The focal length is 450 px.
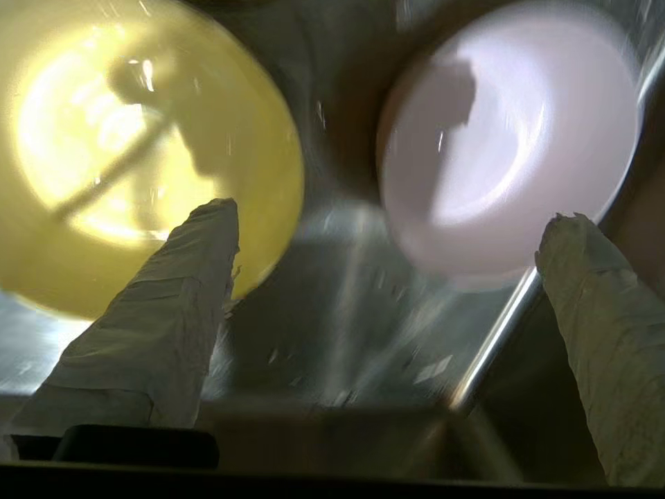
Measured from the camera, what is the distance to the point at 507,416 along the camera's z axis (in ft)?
0.984

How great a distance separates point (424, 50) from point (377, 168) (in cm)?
5.9

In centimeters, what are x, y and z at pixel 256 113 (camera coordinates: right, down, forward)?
(-3.4, -6.2, 20.5)

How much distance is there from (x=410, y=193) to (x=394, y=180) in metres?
0.013

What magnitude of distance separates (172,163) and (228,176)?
26mm

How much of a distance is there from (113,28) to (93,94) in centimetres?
2.9

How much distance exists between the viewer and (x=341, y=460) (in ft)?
0.926

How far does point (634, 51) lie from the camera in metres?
0.226

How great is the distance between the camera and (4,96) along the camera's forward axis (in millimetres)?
183

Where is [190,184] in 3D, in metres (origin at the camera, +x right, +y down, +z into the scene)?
(-0.067, -0.031, 0.214)

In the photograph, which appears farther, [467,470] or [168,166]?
[467,470]

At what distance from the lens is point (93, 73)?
0.616 feet

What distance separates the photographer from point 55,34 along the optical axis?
0.578 ft

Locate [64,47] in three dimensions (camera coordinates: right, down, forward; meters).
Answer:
(-0.107, -0.081, 0.180)

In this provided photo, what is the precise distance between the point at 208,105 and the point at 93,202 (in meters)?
0.069

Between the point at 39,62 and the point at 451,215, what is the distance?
20.5 cm

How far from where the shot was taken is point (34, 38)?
176mm

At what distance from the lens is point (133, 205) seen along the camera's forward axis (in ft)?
0.697

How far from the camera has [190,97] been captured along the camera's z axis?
0.650ft

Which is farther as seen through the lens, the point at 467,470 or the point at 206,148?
the point at 467,470

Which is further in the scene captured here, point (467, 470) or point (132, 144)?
point (467, 470)
